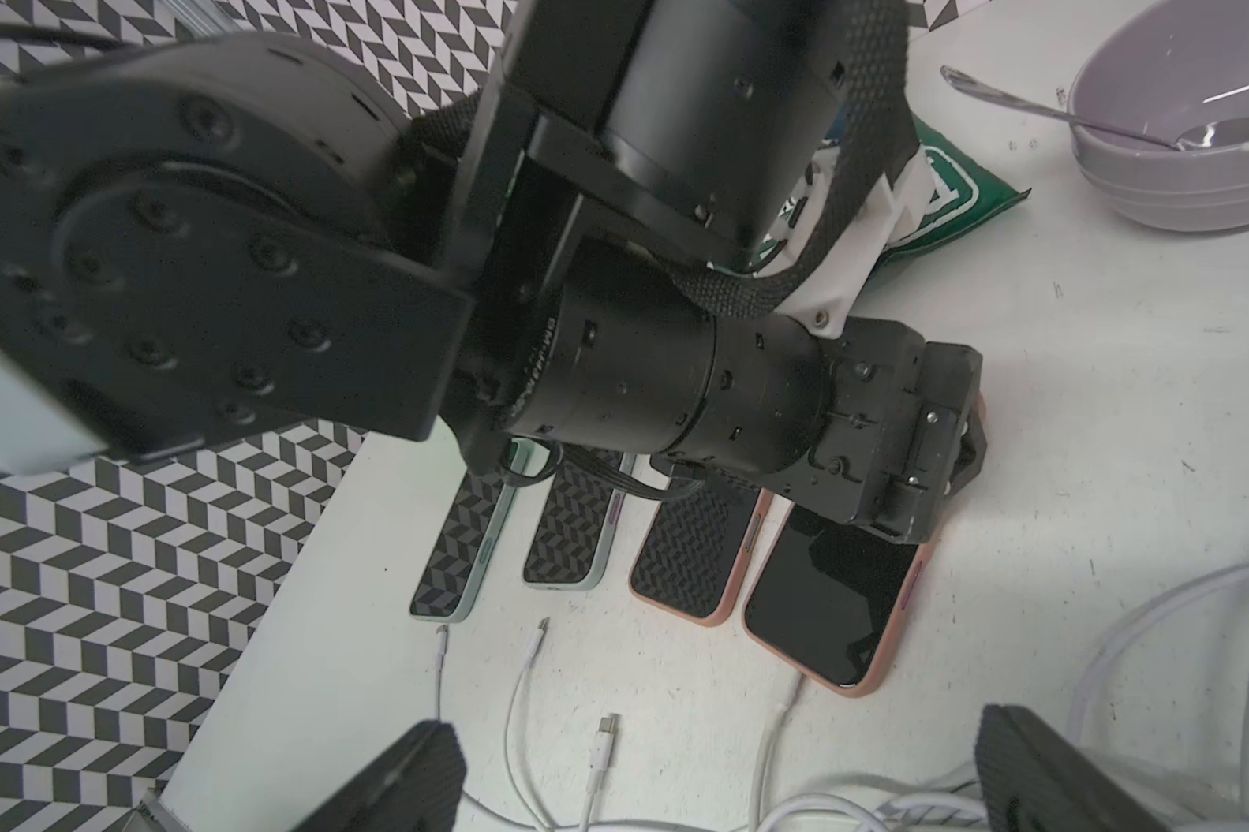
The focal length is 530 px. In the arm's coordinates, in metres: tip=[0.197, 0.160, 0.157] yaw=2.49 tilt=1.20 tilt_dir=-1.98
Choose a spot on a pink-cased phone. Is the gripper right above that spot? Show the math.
Pink-cased phone: at (827, 591)
Going straight down, the gripper lands at: (880, 805)
Offset right in the picture: about -0.005 m
Offset up in the picture: about 0.074 m
Picture right, in the arm's axes = (cos(yaw), sin(yaw)) = (cos(2.49), sin(2.49)) = (-0.795, 0.606)
Picture up, in the arm's axes = (-sin(yaw), cos(yaw)) = (-0.606, -0.795)
Move = offset right * picture right + offset up * picture up = -0.005 * (-0.795, 0.606) + 0.074 * (-0.606, -0.795) = (-0.041, -0.062) m
Goal = tip + move = (0.197, 0.160) + (-0.041, -0.062) = (0.156, 0.098) m
Distance to move = sqrt((-0.041)^2 + (-0.062)^2) = 0.074 m
Lined up (within 0.02 m)? 0.074 >= 0.02, so no
